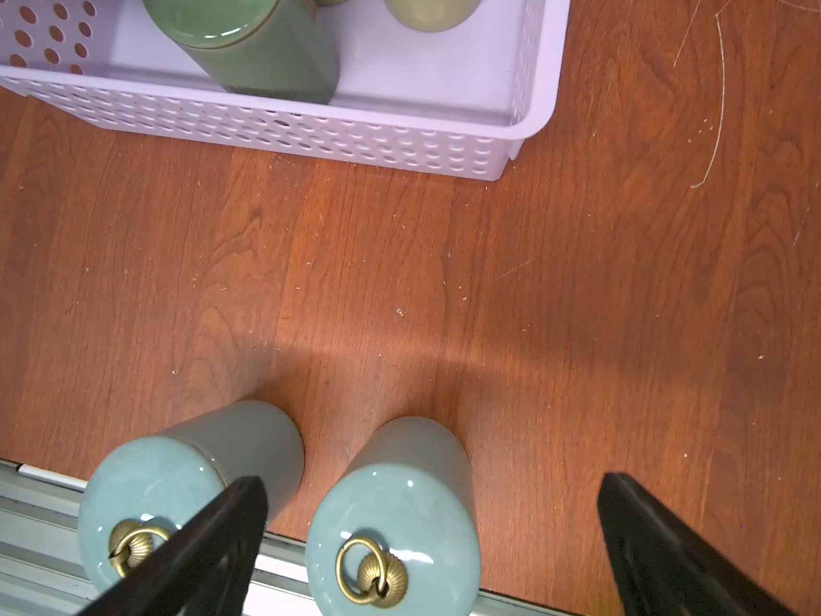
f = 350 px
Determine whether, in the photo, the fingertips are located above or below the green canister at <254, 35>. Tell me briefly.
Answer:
In the photo, the fingertips are below the green canister at <254, 35>.
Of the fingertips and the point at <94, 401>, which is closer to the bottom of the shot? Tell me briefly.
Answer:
The fingertips are nearer the bottom of the shot than the point at <94, 401>.
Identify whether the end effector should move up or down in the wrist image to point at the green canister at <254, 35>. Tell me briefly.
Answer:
Up, in its own frame.
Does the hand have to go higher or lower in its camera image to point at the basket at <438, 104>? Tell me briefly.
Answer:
Direction: up.
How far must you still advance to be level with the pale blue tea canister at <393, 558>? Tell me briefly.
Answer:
Roughly 2.1cm ahead of the tips.
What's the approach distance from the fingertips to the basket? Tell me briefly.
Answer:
Something like 21.6cm.
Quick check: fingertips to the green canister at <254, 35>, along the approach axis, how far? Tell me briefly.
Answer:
Approx. 15.0cm.
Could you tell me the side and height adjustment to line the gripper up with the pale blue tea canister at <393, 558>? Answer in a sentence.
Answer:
Go 1.8cm to the left and 6.4cm down.
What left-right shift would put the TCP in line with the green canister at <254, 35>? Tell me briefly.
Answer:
Probably 9.3cm to the left.
